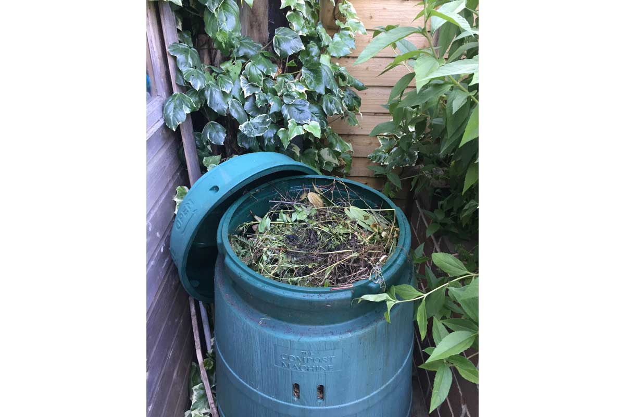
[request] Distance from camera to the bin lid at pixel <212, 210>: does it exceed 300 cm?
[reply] no
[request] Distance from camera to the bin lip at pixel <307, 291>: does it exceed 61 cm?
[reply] yes
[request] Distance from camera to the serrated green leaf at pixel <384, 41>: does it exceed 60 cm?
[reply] yes
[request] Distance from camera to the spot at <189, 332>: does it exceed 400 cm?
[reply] no
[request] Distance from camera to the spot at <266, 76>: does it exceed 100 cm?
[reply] yes
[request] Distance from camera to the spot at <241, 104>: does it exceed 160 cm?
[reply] yes
